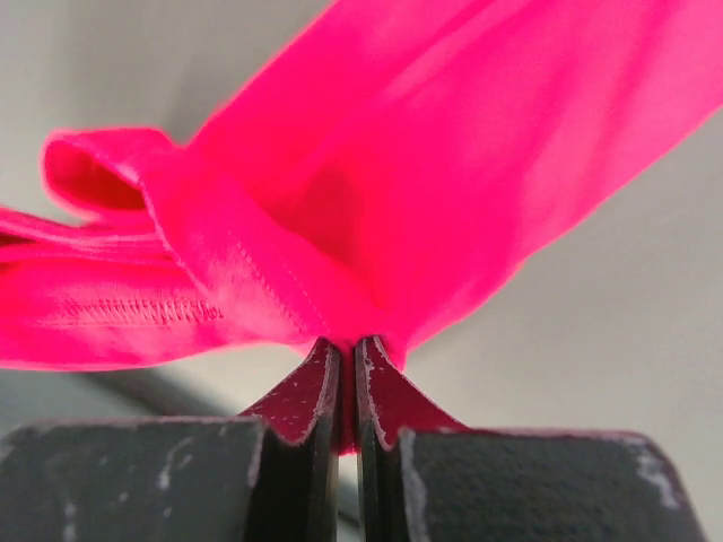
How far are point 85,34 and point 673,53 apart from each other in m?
0.279

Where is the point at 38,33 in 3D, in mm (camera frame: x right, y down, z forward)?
(-161, -120, 218)

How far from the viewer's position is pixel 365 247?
0.234 meters

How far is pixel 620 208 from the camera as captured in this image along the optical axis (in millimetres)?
228

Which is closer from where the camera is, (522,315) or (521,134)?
(521,134)

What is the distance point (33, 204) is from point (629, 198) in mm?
328

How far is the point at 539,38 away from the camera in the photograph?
7.75 inches

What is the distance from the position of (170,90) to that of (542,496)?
0.813 feet

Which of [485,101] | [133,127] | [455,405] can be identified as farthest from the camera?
[455,405]

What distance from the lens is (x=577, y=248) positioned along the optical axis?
0.237 m

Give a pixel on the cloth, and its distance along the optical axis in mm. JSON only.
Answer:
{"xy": [395, 169], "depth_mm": 222}

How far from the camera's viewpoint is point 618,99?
0.669ft

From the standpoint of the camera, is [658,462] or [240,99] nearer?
[658,462]

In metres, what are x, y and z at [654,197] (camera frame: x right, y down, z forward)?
(0.151, -0.040, 0.225)

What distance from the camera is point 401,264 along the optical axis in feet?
0.766

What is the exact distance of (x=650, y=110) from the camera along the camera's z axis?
206 mm

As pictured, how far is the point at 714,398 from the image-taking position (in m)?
0.263

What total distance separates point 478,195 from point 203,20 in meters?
0.158
